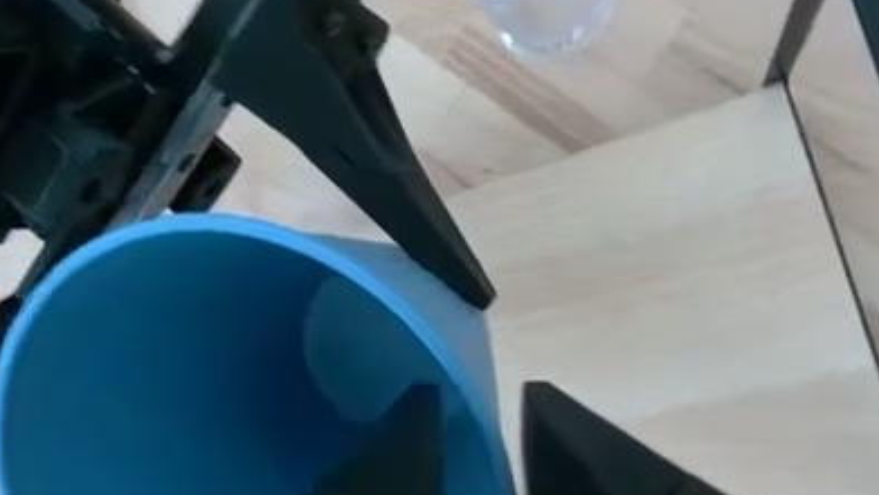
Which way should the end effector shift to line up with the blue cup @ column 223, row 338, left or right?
left
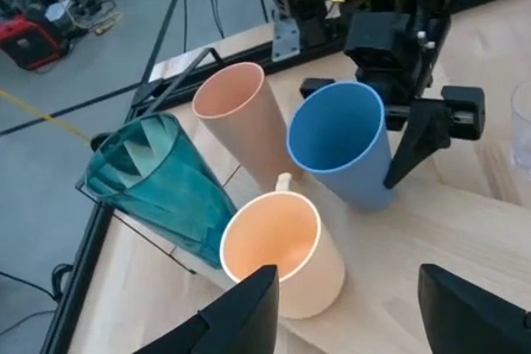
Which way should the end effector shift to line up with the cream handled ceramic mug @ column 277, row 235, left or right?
left
